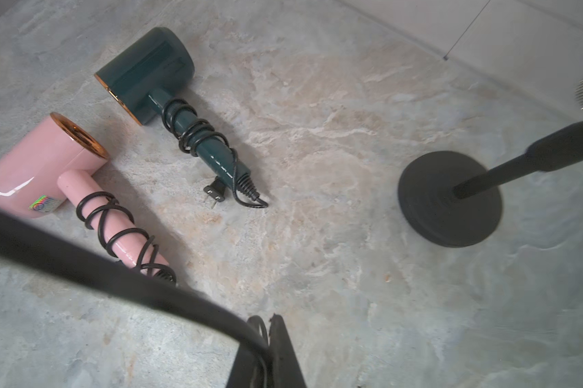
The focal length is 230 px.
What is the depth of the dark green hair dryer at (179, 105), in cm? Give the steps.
Physical size ≈ 26.7 cm
Endpoints: (128, 48), (268, 205)
Size in pixels = √((268 - 128)² + (205 - 48)²) = 210 px
Depth = focal length · physical size / size in pixels = 230 · 26.7 / 210 = 29.2 cm
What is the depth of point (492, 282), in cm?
26.6
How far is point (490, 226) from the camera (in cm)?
27.0
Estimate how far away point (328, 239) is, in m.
0.29
